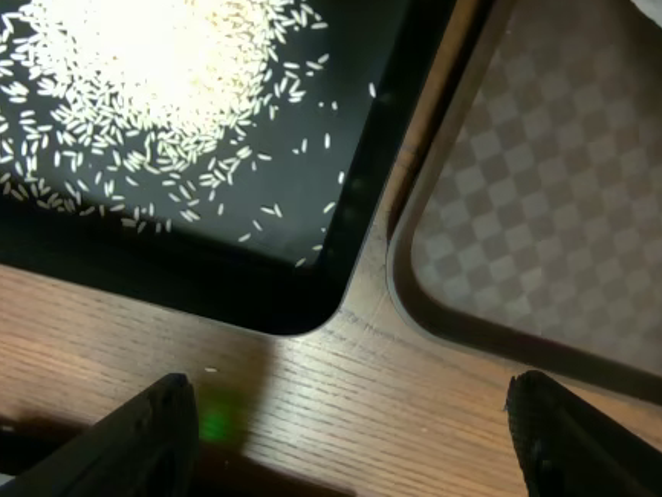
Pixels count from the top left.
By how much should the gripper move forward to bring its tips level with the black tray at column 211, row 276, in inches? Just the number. 5.0
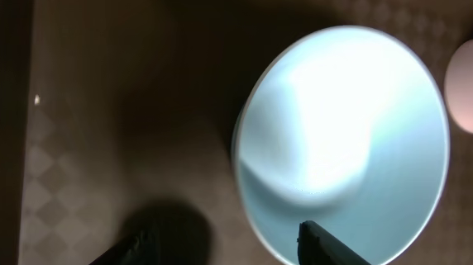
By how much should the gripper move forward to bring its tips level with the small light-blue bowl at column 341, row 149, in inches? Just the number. 3.4
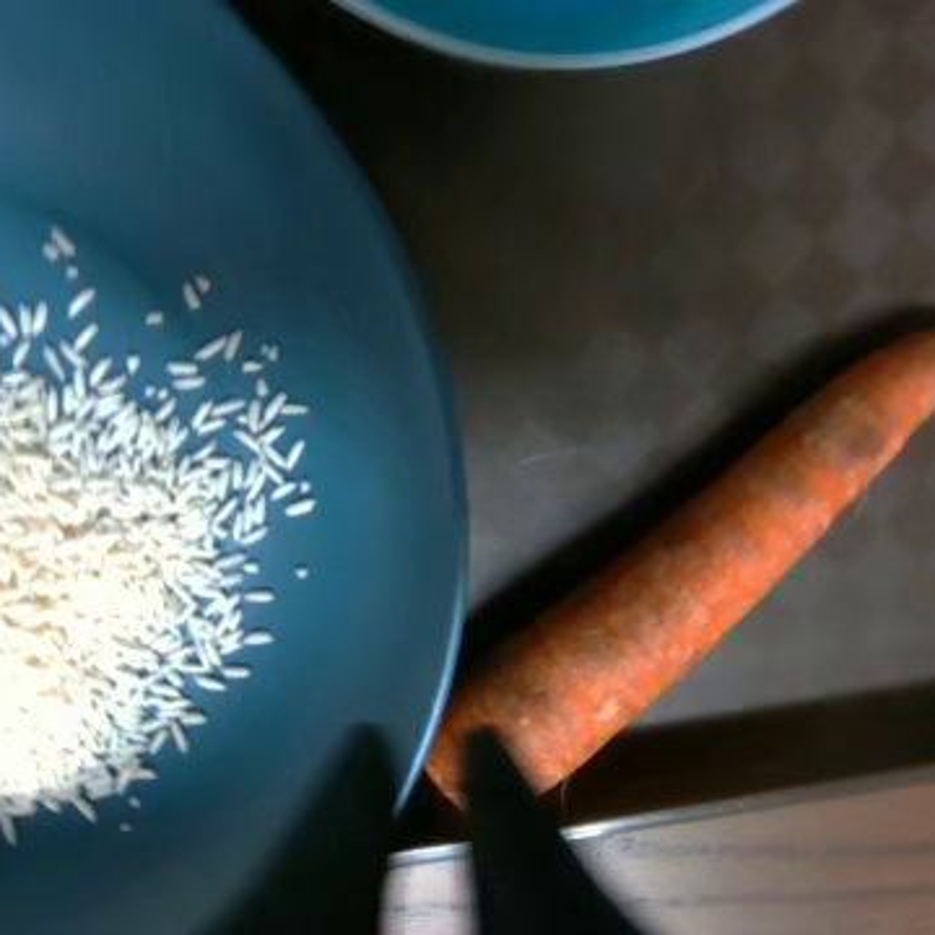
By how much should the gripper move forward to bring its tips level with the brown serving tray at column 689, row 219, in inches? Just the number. 3.9
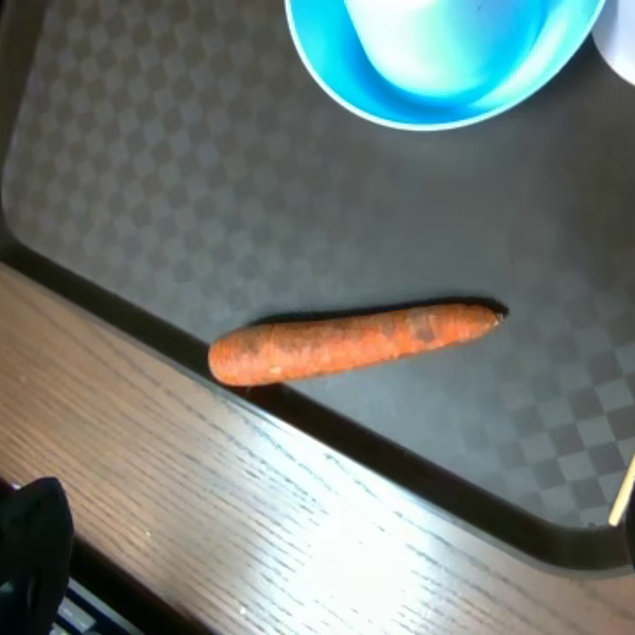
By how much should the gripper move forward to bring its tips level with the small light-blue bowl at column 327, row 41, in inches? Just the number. 7.1
